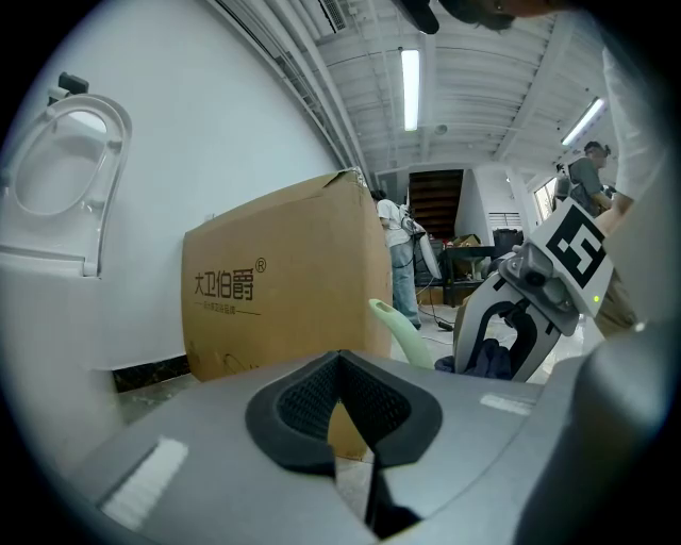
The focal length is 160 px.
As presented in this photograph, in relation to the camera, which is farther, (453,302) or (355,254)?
(453,302)

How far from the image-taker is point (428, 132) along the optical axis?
1826mm

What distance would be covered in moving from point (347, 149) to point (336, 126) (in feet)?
1.560

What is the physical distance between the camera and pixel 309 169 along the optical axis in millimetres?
1636

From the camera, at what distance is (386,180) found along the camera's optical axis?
10.130 ft

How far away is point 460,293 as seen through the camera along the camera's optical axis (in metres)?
2.143

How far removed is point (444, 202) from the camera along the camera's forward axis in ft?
10.594

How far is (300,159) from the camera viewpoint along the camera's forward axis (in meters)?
1.478

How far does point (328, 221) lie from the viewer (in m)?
0.293

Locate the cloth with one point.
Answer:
(490,357)

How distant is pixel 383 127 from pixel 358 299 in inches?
116.31

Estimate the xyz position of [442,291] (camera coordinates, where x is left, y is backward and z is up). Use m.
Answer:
(-1.732, -2.393, -0.335)

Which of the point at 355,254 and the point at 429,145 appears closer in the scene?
the point at 355,254

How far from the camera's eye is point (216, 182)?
0.684 metres

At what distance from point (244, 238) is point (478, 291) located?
1.469 ft

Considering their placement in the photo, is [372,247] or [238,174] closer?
[372,247]

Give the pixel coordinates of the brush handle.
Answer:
(404, 325)

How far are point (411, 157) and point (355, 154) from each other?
1.194 m

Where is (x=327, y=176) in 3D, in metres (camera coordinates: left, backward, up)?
(0.022, -0.302, 0.196)
